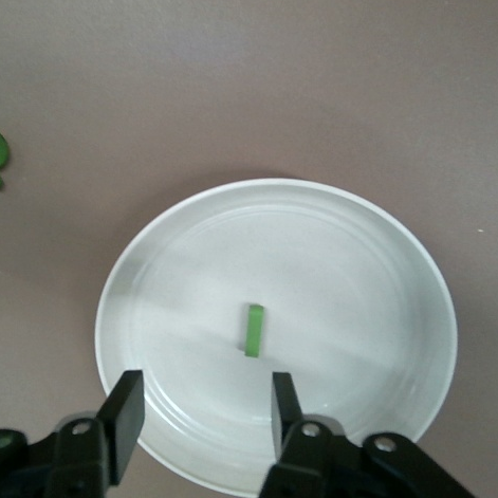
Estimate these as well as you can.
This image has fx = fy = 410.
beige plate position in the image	(x=371, y=265)
